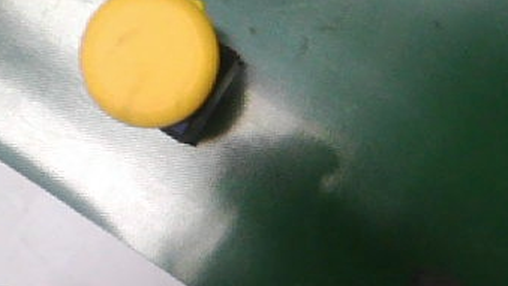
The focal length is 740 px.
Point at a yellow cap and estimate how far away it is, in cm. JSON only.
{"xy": [150, 42], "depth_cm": 19.7}
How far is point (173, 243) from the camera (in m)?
0.266
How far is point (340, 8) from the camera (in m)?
0.261
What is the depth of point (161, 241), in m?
0.267
